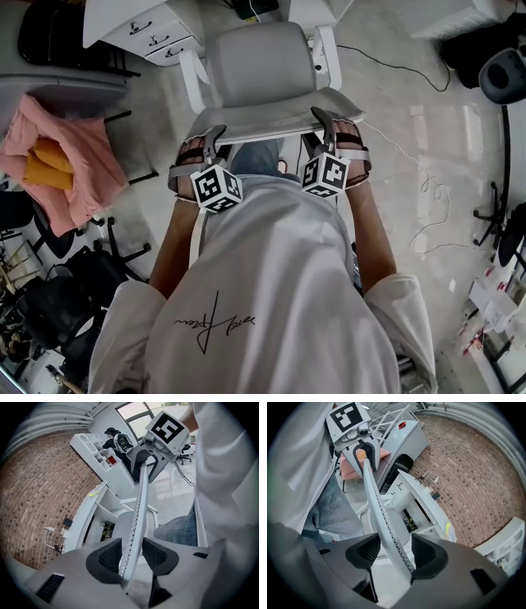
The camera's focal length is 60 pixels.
[request] Could you estimate how far the desk located at (429, 503) is from the camera?
[reply] around 67.2 cm
[request] distance from camera to pixel (431, 490)?
[reply] around 89.8 cm
[request] how far the desk located at (429, 503) from pixel (431, 490)
[reply] around 35.1 cm
[request] distance camera pixel (354, 481)
[reply] around 112.2 cm
[request] What distance is pixel (432, 529) from the camera at?
[reply] around 98.0 cm
[request] checking depth order, pixel (390, 469) or pixel (345, 462) nearer the camera?
[reply] pixel (345, 462)
